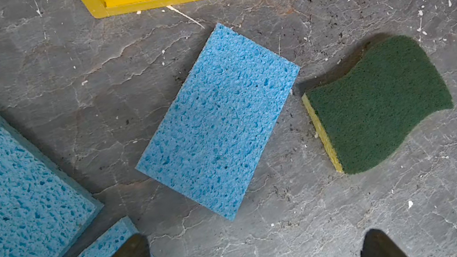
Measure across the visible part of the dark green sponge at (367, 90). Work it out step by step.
Physical size ≈ 8.2 cm
Opposite edges: (346, 57), (401, 143)
Size in pixels = √((401 − 346)² + (143 − 57)²) = 102 px
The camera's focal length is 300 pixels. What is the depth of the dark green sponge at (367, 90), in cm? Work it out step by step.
Depth = focal length × physical size ÷ size in pixels = 300 × 8.2 ÷ 102 = 24.1 cm
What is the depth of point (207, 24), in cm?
25.9
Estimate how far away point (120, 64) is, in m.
0.239
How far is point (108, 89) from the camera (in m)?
0.233
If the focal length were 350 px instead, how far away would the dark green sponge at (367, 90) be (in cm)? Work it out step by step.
Depth = focal length × physical size ÷ size in pixels = 350 × 8.2 ÷ 102 = 28.1 cm
